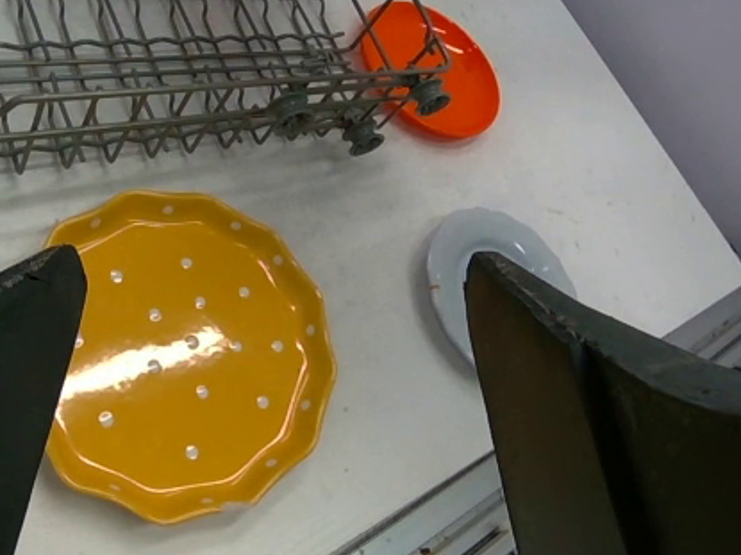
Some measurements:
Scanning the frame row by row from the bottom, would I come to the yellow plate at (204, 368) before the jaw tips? yes
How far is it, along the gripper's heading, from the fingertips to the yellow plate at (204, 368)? 9.9 centimeters
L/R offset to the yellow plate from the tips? 5.0 centimeters left
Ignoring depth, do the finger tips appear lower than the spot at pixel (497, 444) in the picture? no
